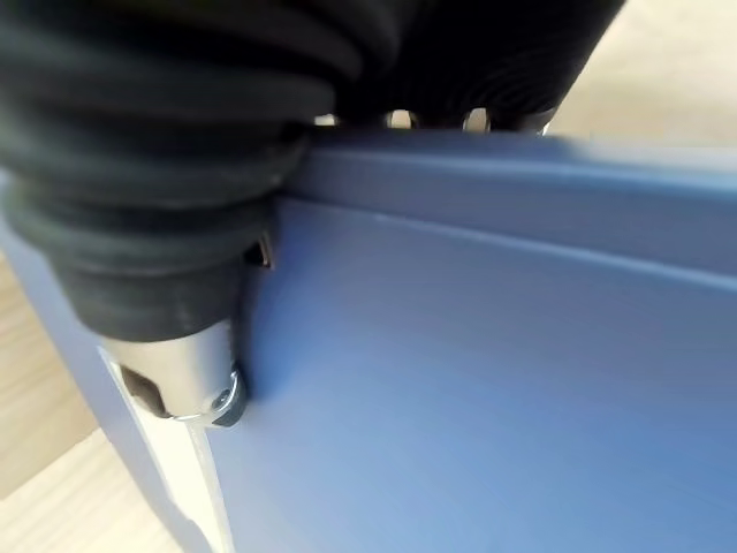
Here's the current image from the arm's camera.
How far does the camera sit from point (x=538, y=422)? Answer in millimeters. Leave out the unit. 65
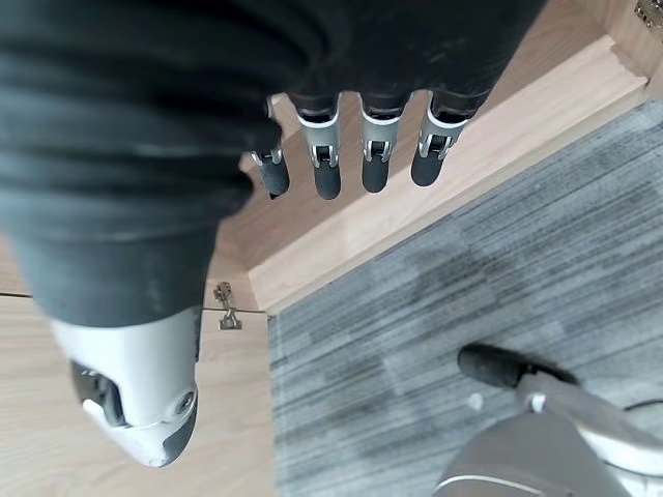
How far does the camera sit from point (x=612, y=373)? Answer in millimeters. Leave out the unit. 493
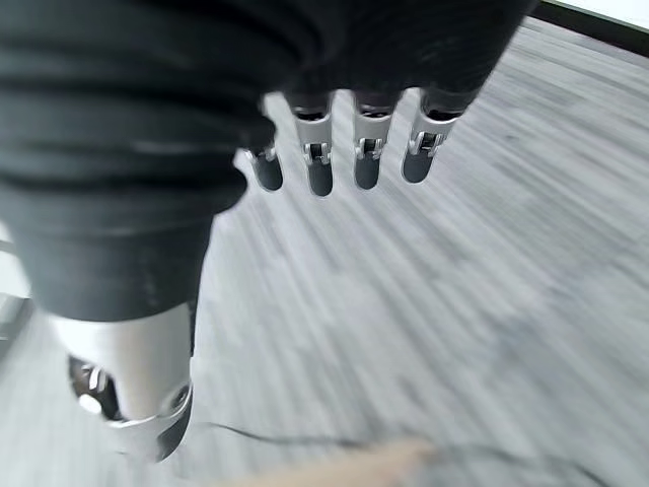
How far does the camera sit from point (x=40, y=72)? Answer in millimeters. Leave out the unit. 31
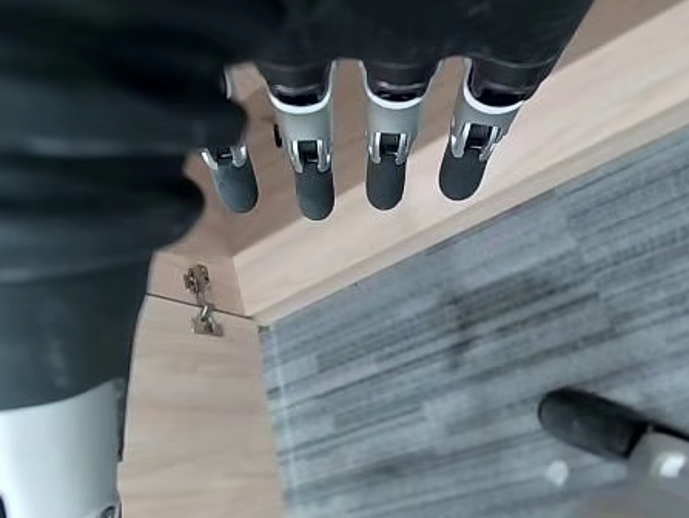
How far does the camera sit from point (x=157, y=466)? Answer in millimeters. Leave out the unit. 537
